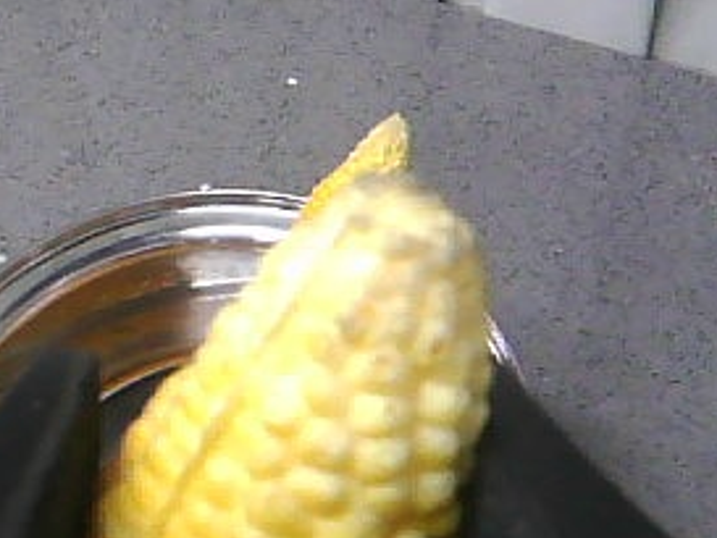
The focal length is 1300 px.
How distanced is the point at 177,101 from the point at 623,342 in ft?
0.951

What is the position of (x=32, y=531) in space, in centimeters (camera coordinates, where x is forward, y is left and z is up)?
(9.1, 2.3, -1.8)

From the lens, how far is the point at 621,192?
708mm

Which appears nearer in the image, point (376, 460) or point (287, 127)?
point (376, 460)

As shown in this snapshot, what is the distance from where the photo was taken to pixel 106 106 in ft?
2.465

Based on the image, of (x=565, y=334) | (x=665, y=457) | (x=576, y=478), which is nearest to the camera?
(x=576, y=478)

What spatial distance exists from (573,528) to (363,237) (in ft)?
0.089

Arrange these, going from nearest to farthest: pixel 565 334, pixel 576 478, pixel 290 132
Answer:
1. pixel 576 478
2. pixel 565 334
3. pixel 290 132

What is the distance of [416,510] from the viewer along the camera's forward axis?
102mm

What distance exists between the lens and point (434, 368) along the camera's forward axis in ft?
0.333

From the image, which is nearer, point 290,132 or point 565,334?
point 565,334

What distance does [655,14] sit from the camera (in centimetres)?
75.1

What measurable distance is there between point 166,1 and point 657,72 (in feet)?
1.005

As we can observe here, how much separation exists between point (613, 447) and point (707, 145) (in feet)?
0.671

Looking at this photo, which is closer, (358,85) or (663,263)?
(663,263)

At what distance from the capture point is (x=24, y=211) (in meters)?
0.703

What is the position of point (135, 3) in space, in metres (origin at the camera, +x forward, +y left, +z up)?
(0.810, 0.143, 0.169)

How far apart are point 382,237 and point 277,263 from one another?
0.036ft

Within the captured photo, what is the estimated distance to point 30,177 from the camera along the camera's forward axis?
720mm

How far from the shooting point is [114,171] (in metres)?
0.720

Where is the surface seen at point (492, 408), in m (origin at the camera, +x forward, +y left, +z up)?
(0.107, -0.011, -0.011)

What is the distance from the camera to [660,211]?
27.55 inches
